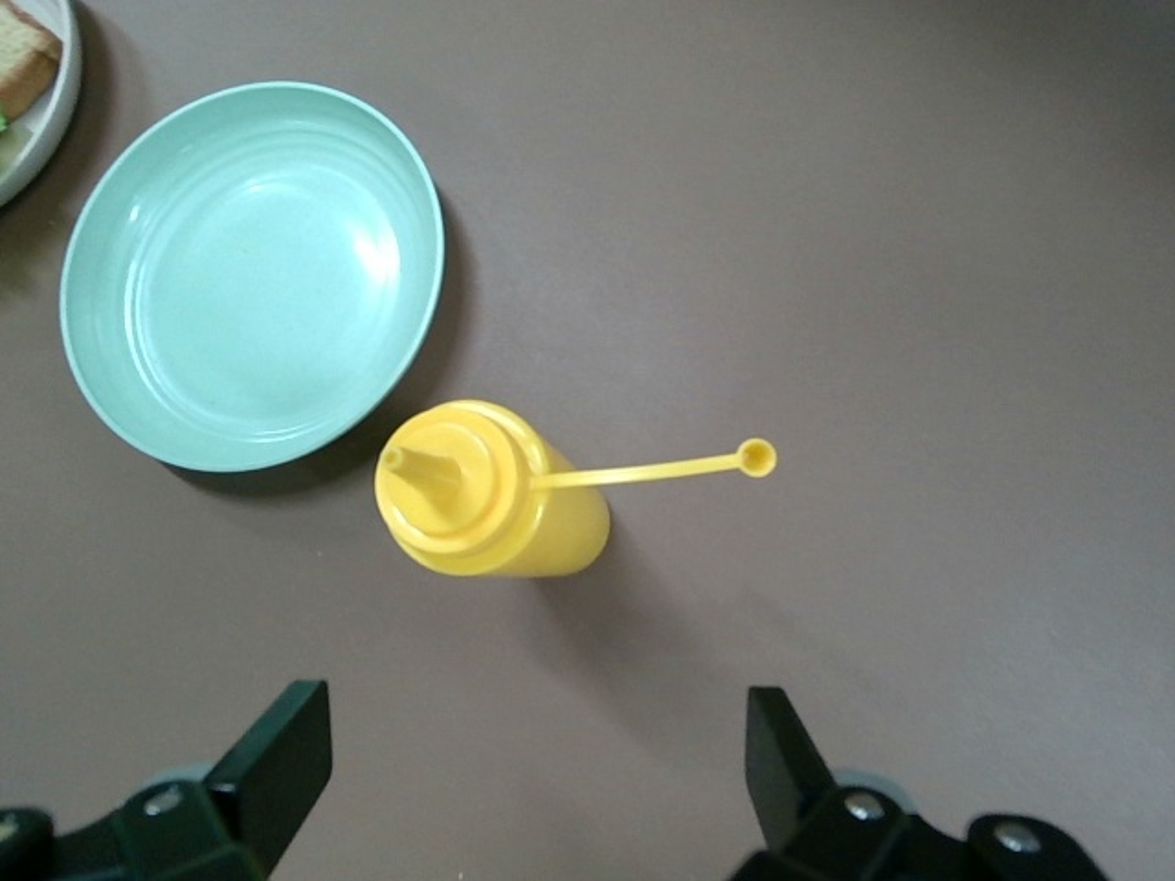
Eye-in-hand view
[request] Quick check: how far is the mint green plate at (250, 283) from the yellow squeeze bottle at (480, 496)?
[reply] 10.1 inches
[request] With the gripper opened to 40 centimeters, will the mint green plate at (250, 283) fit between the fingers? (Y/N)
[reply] Y
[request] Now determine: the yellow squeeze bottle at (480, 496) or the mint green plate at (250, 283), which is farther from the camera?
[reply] the mint green plate
